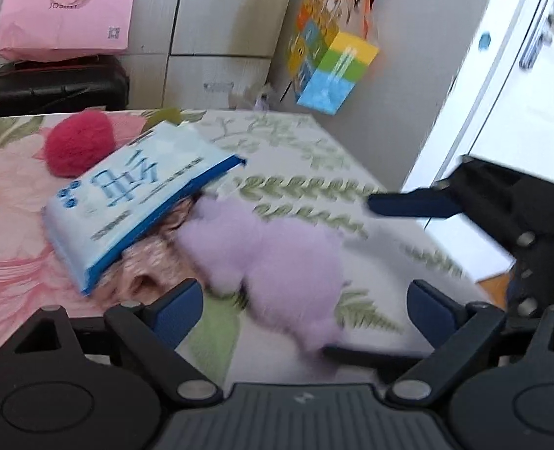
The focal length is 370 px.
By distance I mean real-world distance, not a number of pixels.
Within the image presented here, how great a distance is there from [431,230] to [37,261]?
84.8cm

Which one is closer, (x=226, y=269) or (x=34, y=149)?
(x=226, y=269)

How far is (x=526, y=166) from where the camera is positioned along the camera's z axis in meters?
0.83

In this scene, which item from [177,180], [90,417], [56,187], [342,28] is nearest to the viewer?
[90,417]

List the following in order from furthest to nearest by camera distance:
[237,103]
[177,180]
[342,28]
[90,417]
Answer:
[237,103], [342,28], [177,180], [90,417]

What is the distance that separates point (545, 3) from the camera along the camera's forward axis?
47.4cm

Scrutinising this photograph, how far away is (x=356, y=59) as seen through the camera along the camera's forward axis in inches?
27.11

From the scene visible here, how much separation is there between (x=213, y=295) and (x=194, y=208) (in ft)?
0.18

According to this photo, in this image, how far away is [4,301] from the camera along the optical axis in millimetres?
164

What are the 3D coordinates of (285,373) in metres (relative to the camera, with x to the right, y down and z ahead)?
(0.004, 0.081, 0.189)

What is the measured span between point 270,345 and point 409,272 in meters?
0.14

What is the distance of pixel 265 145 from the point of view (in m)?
0.37

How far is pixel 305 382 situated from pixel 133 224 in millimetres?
126

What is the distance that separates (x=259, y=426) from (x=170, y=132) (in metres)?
0.22

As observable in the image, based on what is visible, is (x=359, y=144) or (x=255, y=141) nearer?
(x=255, y=141)

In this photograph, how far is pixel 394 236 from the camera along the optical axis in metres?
0.31

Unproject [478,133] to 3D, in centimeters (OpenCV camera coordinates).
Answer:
(42.4, -18.9, 66.9)

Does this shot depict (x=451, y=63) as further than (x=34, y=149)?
Yes

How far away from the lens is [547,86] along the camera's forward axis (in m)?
0.64

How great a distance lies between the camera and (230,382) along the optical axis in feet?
0.58

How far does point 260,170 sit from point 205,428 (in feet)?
0.95

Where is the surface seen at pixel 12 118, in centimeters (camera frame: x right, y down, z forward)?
(-26.8, -9.9, 28.4)

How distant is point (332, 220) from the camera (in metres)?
0.30
